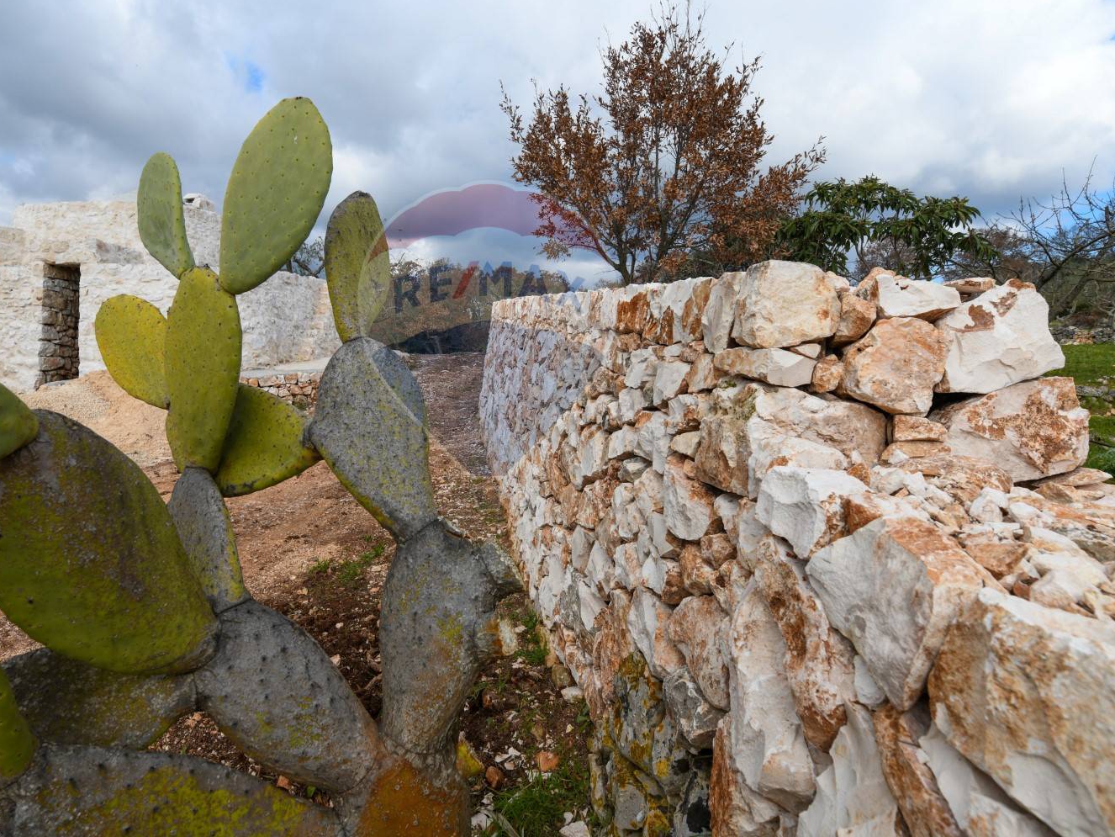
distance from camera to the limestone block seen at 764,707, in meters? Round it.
Approximately 0.93 metres.

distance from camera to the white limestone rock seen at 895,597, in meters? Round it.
Approximately 0.74 metres.

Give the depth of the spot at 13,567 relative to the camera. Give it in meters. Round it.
Approximately 0.84 metres.

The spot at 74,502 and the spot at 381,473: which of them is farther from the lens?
The spot at 381,473.

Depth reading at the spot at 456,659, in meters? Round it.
Approximately 1.19 metres.

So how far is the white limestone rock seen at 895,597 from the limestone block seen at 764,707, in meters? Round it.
Approximately 0.28 metres.

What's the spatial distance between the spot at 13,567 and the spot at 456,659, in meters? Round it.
Approximately 0.67 metres.

